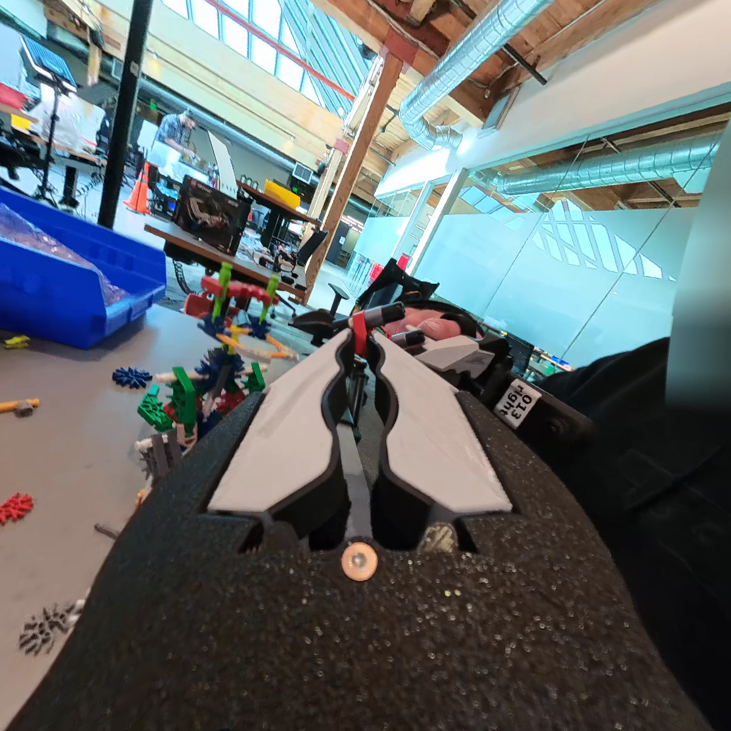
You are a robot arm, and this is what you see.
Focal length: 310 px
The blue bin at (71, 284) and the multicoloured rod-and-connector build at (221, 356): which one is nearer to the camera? the multicoloured rod-and-connector build
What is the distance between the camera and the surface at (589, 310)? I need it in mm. 1829 mm
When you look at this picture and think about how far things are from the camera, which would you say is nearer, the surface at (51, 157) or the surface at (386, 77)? the surface at (51, 157)
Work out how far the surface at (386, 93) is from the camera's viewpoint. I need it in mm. 3359 mm
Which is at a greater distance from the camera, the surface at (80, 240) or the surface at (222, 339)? the surface at (80, 240)
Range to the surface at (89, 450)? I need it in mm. 260 mm
